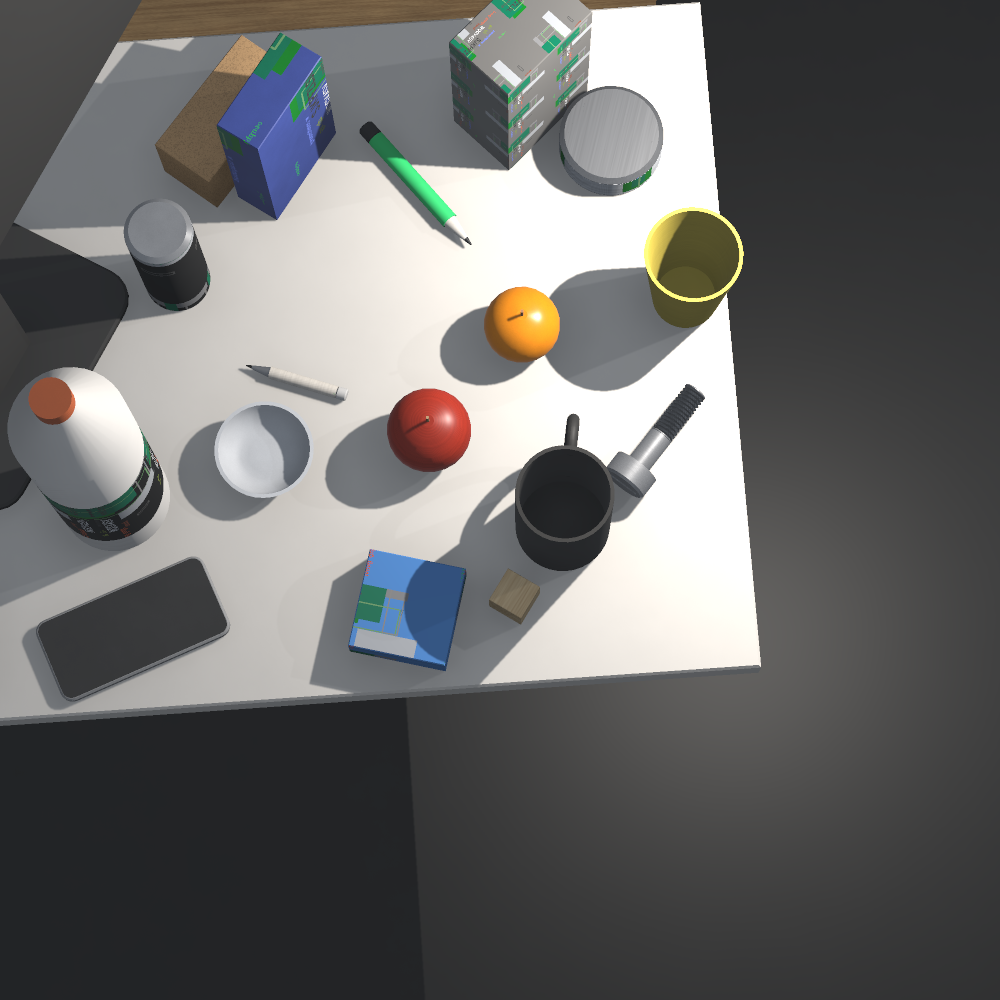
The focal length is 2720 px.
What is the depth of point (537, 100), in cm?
215.1
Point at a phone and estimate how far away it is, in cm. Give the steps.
Pixel: (132, 628)
Edge pixels: (49, 665), (216, 592)
Size in pixels = sqrt((216 - 49)^2 + (665 - 592)^2) = 182 px
Actual size ≈ 14.3 cm
Distance from the camera = focal length * actual size / size in pixels = 2720 * 14.3 / 182 = 213.7 cm
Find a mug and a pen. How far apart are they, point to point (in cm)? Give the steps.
Mug: at (564, 504), depth ≈ 217.4 cm
Pen: at (302, 382), depth ≈ 219.2 cm
Gap across the image ≈ 23.3 cm
Depth gap = 219.2 - 217.4 = 1.8 cm
Total distance = sqrt(gap across the image^2 + depth gap^2) = sqrt(23.3^2 + 1.8^2) = 23.4 cm
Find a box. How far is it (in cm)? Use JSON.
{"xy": [277, 126], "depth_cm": 208.1}
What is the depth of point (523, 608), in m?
2.13
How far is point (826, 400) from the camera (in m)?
3.09
